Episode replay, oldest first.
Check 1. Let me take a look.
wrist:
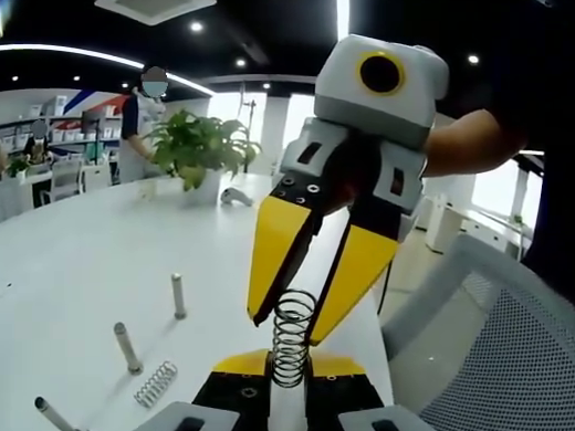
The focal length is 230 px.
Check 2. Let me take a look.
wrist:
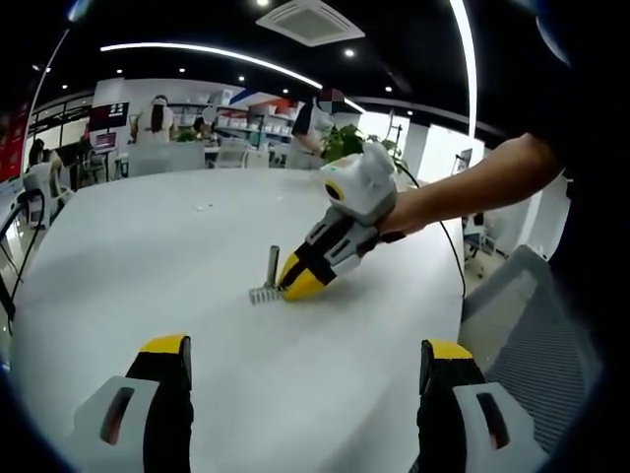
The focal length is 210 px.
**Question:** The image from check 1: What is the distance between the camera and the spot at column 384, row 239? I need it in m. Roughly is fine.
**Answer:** about 0.08 m

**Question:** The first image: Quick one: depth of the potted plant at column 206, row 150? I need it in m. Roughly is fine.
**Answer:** about 0.70 m

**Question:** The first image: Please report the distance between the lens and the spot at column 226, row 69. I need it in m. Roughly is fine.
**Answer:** about 4.16 m

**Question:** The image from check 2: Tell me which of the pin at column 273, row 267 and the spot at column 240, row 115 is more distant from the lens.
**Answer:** the spot at column 240, row 115

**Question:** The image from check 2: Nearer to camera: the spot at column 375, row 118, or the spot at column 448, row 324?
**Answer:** the spot at column 448, row 324

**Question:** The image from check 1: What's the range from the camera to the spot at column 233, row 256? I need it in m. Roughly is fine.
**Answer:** about 0.42 m

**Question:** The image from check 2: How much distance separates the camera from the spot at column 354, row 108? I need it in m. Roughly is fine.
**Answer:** about 4.76 m

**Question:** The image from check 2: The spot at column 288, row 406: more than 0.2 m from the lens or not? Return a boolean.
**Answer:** false

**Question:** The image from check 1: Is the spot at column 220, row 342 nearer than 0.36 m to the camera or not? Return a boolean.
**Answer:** true

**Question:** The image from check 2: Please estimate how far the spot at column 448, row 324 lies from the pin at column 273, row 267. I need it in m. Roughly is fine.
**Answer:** about 0.27 m

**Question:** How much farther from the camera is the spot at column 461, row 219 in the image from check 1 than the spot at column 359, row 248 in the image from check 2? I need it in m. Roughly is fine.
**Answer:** 2.65 m

